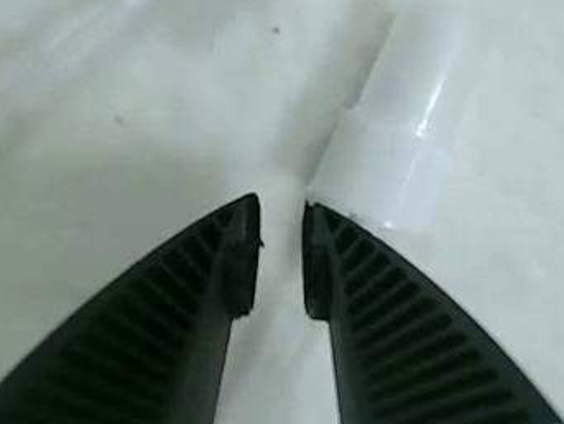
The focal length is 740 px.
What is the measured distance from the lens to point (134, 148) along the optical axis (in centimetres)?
14.6

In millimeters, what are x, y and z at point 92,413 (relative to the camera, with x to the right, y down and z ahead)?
(-22, 23, 91)

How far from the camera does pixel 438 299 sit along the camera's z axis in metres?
0.110

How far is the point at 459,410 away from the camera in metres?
0.091

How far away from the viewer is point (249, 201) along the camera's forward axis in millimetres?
136

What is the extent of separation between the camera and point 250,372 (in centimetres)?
15.5

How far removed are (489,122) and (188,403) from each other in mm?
86

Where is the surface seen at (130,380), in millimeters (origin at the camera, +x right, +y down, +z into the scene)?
(-19, 21, 97)

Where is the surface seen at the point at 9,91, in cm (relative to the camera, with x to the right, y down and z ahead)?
(-5.1, -2.3, 14.0)

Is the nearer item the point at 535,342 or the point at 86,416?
the point at 86,416

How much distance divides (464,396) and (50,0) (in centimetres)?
10.1

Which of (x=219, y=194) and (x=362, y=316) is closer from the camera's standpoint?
(x=362, y=316)

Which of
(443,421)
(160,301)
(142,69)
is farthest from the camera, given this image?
(142,69)

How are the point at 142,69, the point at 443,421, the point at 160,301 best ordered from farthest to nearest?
the point at 142,69 → the point at 160,301 → the point at 443,421

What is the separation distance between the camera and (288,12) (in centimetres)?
14.3

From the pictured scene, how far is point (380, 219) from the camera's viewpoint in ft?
0.479

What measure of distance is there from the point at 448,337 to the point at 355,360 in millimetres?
13

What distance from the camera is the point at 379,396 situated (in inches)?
3.72

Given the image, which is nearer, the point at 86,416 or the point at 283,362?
the point at 86,416

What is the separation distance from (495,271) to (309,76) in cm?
5.7

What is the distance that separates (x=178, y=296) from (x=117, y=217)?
39 mm

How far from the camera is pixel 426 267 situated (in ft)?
0.506

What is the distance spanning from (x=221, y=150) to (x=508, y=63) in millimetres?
61
